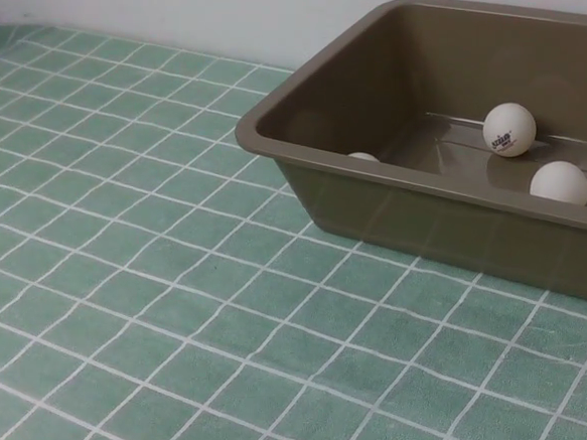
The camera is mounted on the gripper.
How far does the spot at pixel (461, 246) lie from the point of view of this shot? From where the picture was taken, the spot at pixel (461, 246) is about 0.589 meters away.
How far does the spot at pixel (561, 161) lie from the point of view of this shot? From where the picture was taken, the spot at pixel (561, 161) is about 0.682 meters away.
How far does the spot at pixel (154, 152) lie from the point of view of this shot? From where the picture was taken, the spot at pixel (154, 152) is about 0.819 meters away.
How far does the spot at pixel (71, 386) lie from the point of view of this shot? From where the picture was taken, the spot at pixel (71, 386) is about 0.600 meters away.
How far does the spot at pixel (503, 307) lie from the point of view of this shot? From where the picture was taken, the spot at pixel (503, 307) is about 0.570 meters away.
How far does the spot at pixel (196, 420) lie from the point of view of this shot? From where the picture was taken, the spot at pixel (196, 420) is about 0.550 meters away.
